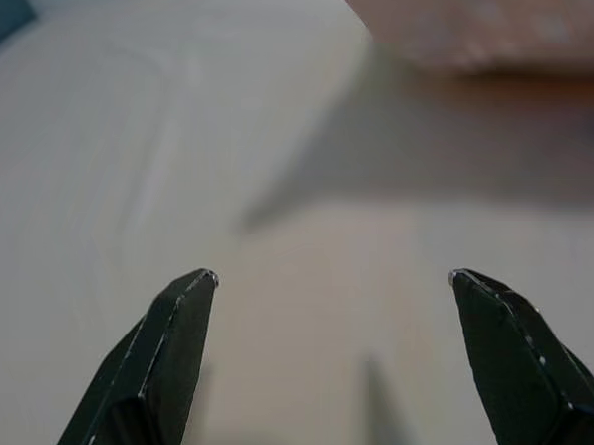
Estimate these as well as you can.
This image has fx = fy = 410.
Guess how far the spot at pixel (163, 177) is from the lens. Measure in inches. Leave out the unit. 12.4
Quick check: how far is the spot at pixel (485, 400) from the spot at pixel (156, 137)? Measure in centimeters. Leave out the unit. 33.3
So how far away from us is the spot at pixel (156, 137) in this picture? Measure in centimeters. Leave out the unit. 35.6
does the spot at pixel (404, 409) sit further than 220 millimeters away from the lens nope
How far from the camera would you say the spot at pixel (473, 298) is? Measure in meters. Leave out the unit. 0.099
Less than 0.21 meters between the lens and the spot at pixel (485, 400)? yep
